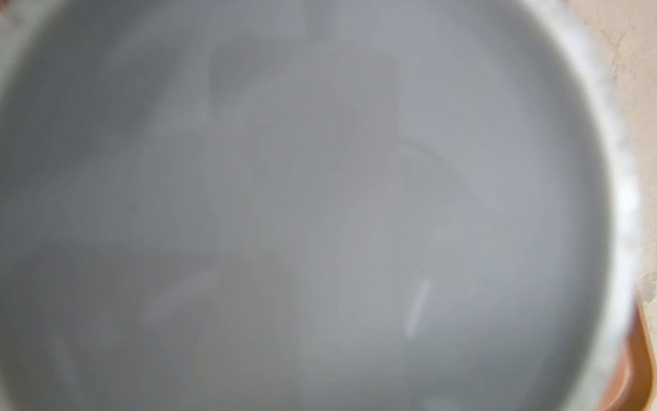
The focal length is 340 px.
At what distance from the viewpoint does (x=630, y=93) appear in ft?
0.715

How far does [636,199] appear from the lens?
202 millimetres

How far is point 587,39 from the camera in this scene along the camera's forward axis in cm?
21.0

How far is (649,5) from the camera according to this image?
0.215 metres

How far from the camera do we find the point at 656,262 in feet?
0.756
